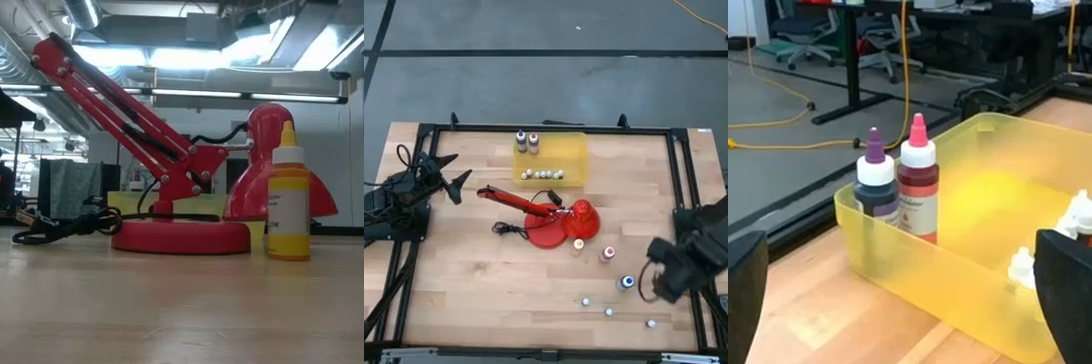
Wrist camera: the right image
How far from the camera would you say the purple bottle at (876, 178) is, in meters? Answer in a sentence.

The range from the camera to the purple bottle at (876, 178) is 0.334 meters.

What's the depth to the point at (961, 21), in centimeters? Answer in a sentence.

The point at (961, 21) appears at a camera distance of 230.8 centimeters.

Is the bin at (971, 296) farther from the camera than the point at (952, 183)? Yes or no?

No.

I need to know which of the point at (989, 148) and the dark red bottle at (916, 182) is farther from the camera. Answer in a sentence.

Comparing the dark red bottle at (916, 182) and the point at (989, 148), the more distant object is the point at (989, 148).

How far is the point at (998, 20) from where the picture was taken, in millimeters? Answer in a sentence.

The z-distance from the camera to the point at (998, 20) is 2228 millimeters.

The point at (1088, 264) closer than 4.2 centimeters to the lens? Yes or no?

No.

